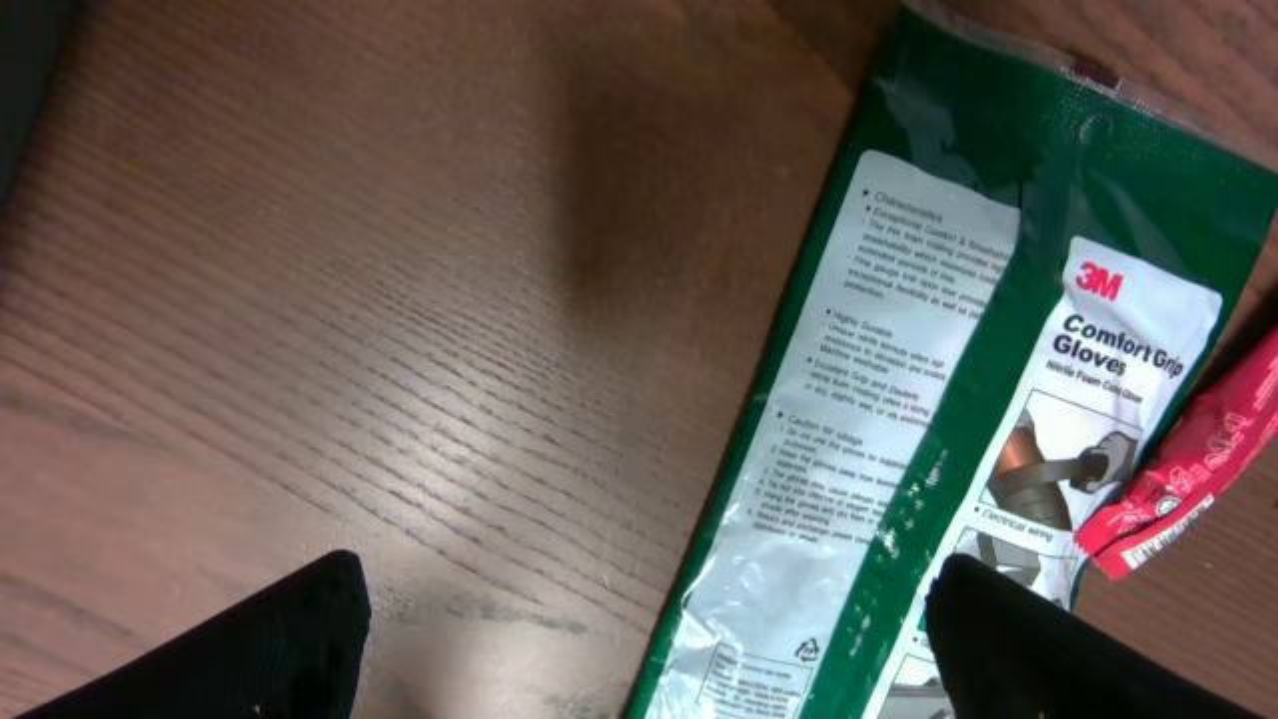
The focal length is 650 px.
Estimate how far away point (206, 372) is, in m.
0.19
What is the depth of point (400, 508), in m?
0.21
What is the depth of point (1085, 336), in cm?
19.2
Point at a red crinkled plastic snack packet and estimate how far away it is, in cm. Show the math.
Pixel: (1223, 432)
Opposite edges: (1170, 432), (1226, 484)
Size in pixels = √((1226 - 1170)² + (484 - 432)²) = 76 px
Real size ≈ 2.4 cm
Distance = focal length · real size / size in pixels = 650 · 2.4 / 76 = 20.5 cm
